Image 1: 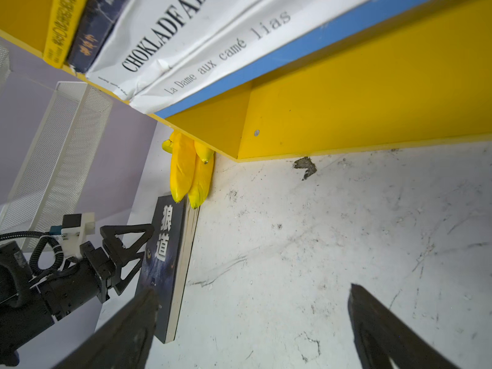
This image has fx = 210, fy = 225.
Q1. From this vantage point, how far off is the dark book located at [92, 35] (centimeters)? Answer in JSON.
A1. {"result_cm": 13.2}

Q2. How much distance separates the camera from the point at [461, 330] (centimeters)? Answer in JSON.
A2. {"result_cm": 13.6}

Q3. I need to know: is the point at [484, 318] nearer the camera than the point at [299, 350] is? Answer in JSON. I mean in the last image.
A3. {"result": true}

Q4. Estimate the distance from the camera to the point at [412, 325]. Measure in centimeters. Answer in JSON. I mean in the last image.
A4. {"result_cm": 15.2}

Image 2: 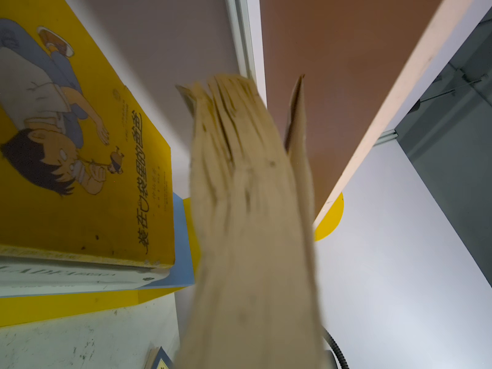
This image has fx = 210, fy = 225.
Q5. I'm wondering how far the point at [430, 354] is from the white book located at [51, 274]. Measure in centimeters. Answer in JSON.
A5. {"result_cm": 87.7}

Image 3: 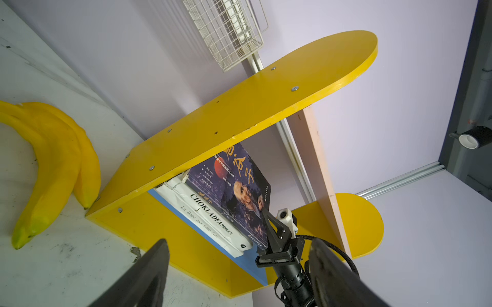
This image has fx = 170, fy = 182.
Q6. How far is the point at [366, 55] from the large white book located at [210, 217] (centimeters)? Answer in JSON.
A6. {"result_cm": 33.8}

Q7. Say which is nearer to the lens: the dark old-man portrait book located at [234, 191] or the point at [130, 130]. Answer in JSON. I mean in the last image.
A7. {"result": "dark old-man portrait book located at [234, 191]"}

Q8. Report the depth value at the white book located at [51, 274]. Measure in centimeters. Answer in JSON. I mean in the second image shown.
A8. {"result_cm": 15.2}

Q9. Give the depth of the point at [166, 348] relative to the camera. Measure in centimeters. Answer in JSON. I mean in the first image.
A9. {"result_cm": 32.6}

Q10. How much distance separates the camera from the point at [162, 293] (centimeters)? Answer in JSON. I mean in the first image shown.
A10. {"result_cm": 34.3}

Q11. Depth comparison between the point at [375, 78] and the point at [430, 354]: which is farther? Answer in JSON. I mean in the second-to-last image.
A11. {"result": "point at [430, 354]"}

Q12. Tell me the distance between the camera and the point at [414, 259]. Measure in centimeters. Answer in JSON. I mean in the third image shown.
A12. {"result_cm": 61.2}

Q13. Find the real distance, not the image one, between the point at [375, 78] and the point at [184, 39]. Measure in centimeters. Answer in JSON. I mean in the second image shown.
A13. {"result_cm": 32.3}

